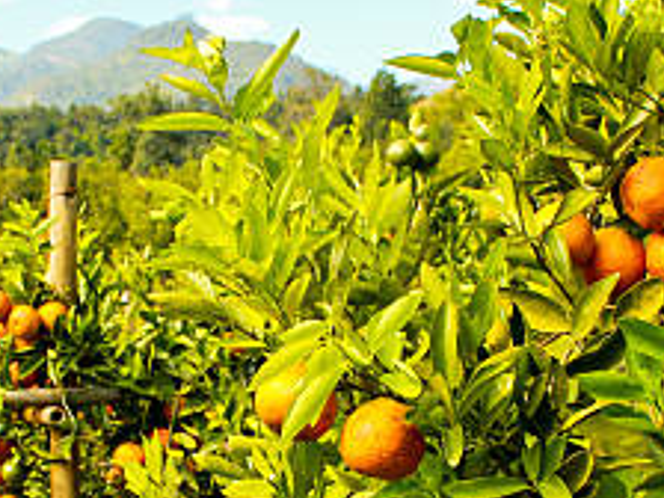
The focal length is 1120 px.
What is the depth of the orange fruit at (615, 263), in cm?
131.2
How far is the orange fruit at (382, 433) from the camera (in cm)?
107.7
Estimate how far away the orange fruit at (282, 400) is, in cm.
113.1
